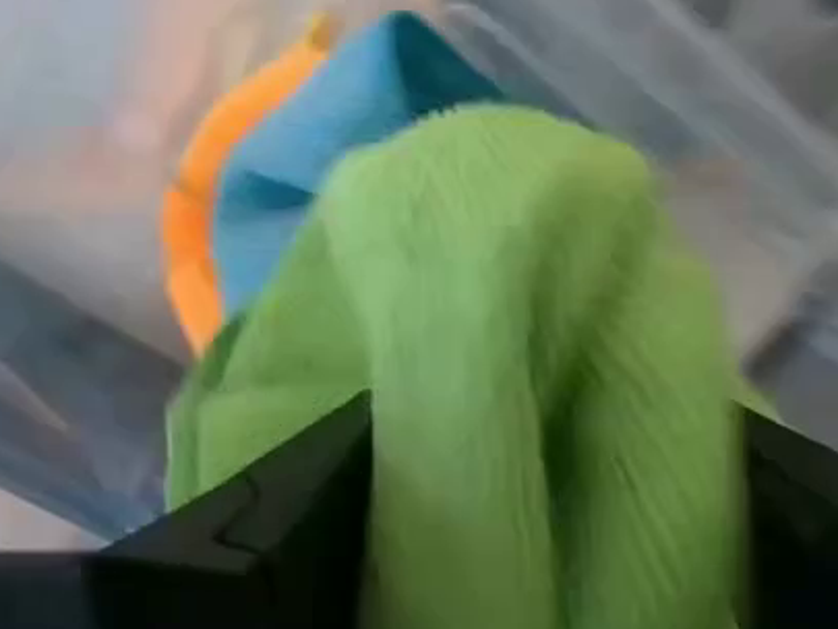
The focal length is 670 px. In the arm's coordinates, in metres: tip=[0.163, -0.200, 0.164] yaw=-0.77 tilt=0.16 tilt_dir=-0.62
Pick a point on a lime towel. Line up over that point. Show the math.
Lime towel: pixel (522, 301)
Going straight down, the gripper lands at: (544, 422)
Gap right in the picture ≈ -0.007 m
Gap up in the picture ≈ 0.026 m
Picture right, in the arm's axes = (cos(yaw), sin(yaw)) = (cos(-0.77), sin(-0.77)) = (0.718, -0.696)
Picture up, in the arm's axes = (-sin(yaw), cos(yaw)) = (0.696, 0.718)
Move = gap right × picture right + gap up × picture up = -0.007 × (0.718, -0.696) + 0.026 × (0.696, 0.718) = (0.013, 0.024) m
Goal = tip + move = (0.163, -0.200) + (0.013, 0.024) = (0.176, -0.176) m
Distance to move = √(0.013² + 0.024²) = 0.027 m
Lined up to begin with (within 0.02 m)? 0.027 ≥ 0.02, so no
